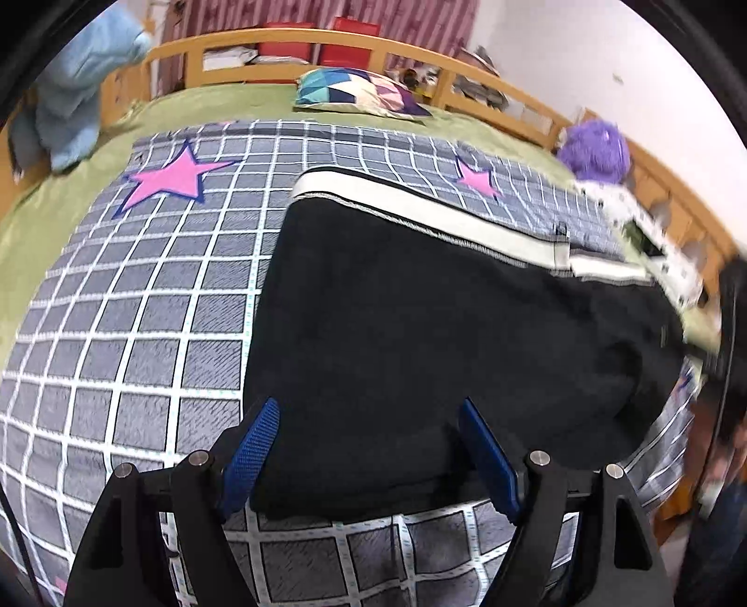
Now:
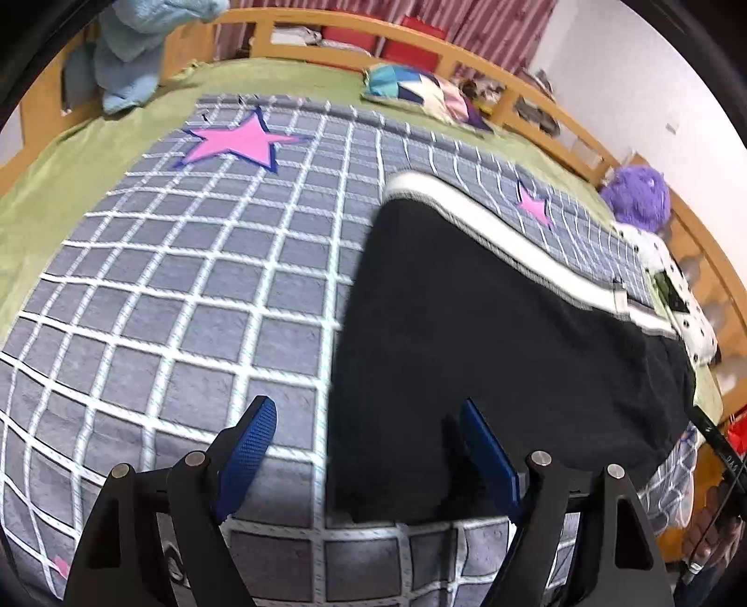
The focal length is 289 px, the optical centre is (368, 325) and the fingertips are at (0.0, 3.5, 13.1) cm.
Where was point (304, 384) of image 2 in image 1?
[226, 397]
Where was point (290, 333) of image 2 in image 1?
[214, 352]
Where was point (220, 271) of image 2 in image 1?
[153, 307]
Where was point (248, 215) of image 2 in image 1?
[178, 249]
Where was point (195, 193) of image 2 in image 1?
[133, 237]
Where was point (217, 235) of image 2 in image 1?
[150, 274]
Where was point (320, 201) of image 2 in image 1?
[244, 220]
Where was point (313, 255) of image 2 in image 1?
[235, 274]
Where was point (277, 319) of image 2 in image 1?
[201, 341]
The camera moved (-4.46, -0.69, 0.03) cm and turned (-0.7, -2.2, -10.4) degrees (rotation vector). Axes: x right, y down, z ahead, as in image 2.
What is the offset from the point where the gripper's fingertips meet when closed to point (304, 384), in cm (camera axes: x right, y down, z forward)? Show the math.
Match in image 1: (226, 397)
Lens distortion: too large to triangulate
Depth by eye ≈ 14.5 cm
Right of the camera ≈ -3.4 cm
Down from the camera ≈ 3.1 cm
Offset = (right, down, depth) - fingertips = (-3.4, 3.1, 14.5) - (0.0, 3.5, 13.1) = (-3.4, -0.4, 1.4) cm
Between the fingers? no
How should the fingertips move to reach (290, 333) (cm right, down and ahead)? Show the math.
Match in image 1: (214, 352)
Lens distortion: too large to triangulate
Depth by eye ≈ 15.9 cm
Right of the camera = (x - centre x) × depth / focal length = (290 - 368) × 15.9 / 289 = -4.3 cm
Down from the camera = (y - centre y) × depth / focal length = (333 - 325) × 15.9 / 289 = 0.4 cm
Offset = (right, down, depth) - fingertips = (-4.3, 0.4, 15.9) - (0.0, 3.5, 13.1) = (-4.3, -3.1, 2.8) cm
Between the fingers? no
